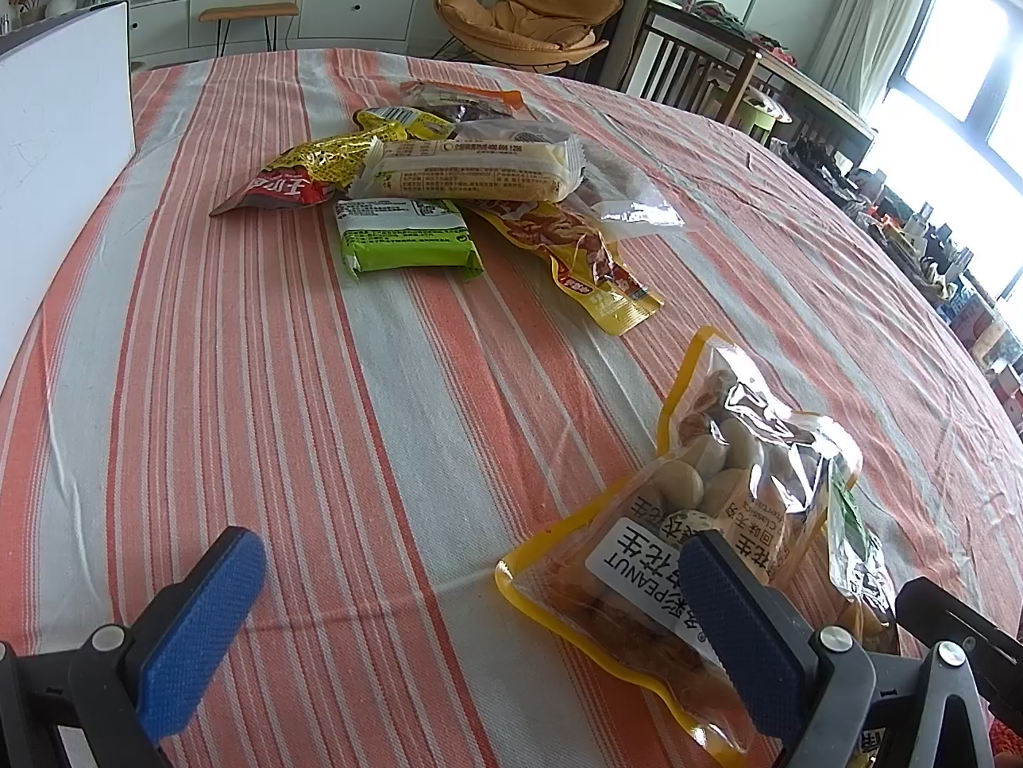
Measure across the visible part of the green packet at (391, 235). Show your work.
Physical size ≈ 5.3 cm
Edge pixels: (339, 234), (471, 239)
Size in pixels = √((471 - 339)² + (239 - 234)²) = 132 px
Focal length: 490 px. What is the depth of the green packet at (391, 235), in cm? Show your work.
Distance = focal length × physical size / size in pixels = 490 × 5.3 / 132 = 19.7 cm
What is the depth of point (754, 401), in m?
0.149
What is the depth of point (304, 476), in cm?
12.9
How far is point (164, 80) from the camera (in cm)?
31.3
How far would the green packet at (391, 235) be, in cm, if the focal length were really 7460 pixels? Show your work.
Distance = focal length × physical size / size in pixels = 7460 × 5.3 / 132 = 299.5 cm
